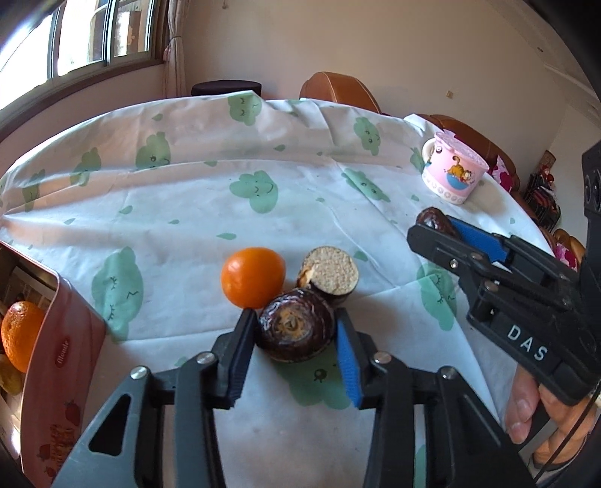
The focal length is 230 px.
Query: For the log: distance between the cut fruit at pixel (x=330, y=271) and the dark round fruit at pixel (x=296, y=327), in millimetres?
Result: About 37 mm
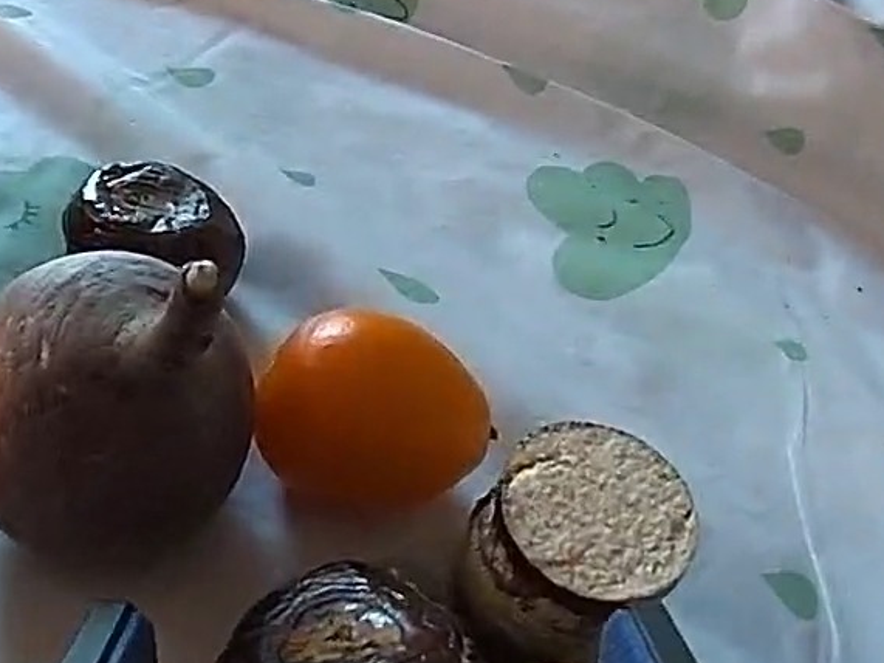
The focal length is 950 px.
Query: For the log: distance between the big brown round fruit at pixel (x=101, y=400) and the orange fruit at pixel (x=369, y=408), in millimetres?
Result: About 45 mm
